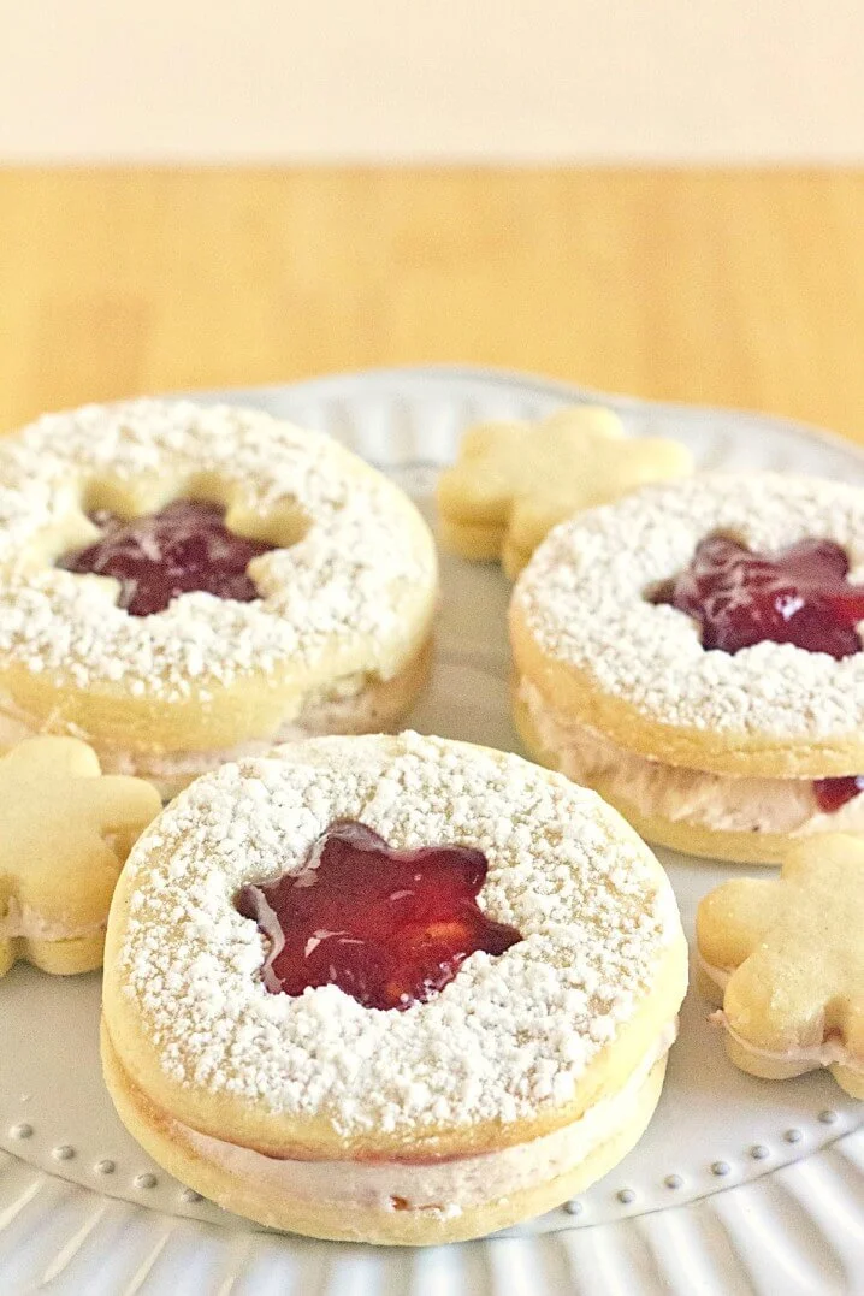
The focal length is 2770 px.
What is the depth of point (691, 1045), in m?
0.31
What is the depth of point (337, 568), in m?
0.35
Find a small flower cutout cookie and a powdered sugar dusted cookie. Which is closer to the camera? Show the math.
Small flower cutout cookie: pixel (544, 478), depth ≈ 39.1 cm
Powdered sugar dusted cookie: pixel (388, 988), depth ≈ 29.2 cm
Comparison: 29.2 < 39.1
Closer to the camera: powdered sugar dusted cookie
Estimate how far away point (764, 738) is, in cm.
32.6
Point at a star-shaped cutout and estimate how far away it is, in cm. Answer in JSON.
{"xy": [374, 919], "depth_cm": 29.8}
